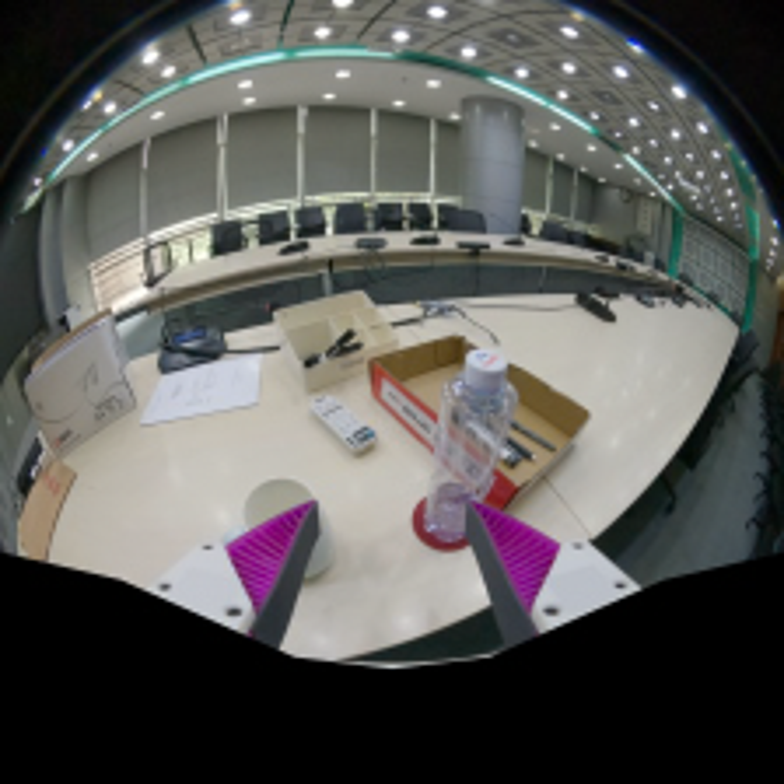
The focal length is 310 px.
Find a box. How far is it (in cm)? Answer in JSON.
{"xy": [313, 327], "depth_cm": 62.6}
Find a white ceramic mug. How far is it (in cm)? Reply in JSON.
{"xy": [271, 498], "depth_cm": 27.5}
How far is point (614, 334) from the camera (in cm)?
90.7
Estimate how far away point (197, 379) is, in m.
0.609
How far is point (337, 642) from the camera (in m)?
0.231
